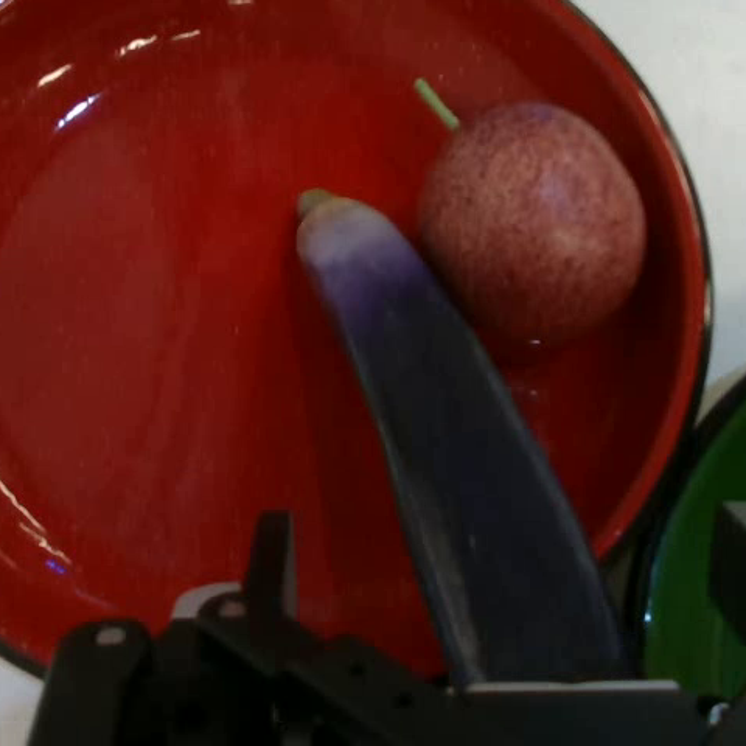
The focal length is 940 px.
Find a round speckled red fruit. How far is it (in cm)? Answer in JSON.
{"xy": [529, 218], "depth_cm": 23.9}
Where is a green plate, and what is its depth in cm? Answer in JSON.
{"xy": [743, 467], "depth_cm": 25.9}
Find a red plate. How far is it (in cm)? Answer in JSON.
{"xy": [108, 310], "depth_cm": 28.9}
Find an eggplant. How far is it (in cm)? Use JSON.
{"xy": [451, 420], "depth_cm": 21.1}
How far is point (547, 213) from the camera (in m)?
0.238
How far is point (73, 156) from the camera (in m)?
0.300
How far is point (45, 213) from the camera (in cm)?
29.6
